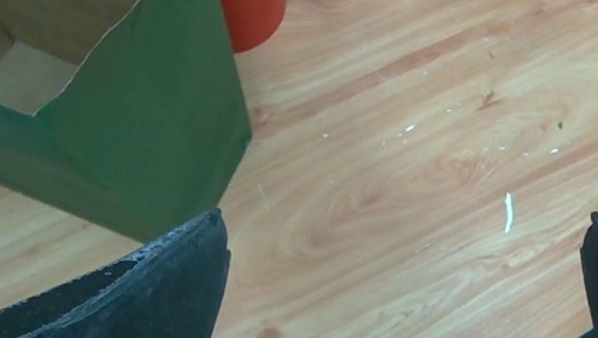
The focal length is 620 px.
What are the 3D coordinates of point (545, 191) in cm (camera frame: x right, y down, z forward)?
(20.4, 1.9, 48.7)

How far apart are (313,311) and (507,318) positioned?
0.484ft

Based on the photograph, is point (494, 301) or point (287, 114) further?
point (287, 114)

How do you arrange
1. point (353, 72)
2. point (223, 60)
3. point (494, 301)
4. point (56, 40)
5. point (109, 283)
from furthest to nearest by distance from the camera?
point (353, 72) > point (56, 40) > point (494, 301) > point (223, 60) > point (109, 283)

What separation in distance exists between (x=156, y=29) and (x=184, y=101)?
0.237 ft

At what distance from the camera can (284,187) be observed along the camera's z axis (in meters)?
0.49

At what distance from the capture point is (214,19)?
326 mm

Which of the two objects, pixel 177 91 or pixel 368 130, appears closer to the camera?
pixel 177 91

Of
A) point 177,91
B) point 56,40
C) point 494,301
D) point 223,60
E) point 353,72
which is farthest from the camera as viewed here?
point 353,72

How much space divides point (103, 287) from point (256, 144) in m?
0.41

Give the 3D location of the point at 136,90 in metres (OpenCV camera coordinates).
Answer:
(-0.068, -0.034, 0.279)

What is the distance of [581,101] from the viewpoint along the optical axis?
20.24 inches

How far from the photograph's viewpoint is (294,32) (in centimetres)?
54.3

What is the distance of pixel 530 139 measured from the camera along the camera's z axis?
1.652 ft

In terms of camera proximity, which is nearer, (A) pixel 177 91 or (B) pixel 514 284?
(A) pixel 177 91

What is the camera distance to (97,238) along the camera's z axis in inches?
19.12

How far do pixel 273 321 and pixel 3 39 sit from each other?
0.31 m

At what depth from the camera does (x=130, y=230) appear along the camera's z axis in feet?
1.41

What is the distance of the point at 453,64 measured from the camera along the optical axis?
529mm

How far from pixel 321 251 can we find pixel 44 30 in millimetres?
259

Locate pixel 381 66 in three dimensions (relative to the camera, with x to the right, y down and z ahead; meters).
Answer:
(0.072, -0.089, 0.530)

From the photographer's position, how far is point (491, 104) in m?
0.52

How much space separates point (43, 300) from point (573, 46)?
0.54m
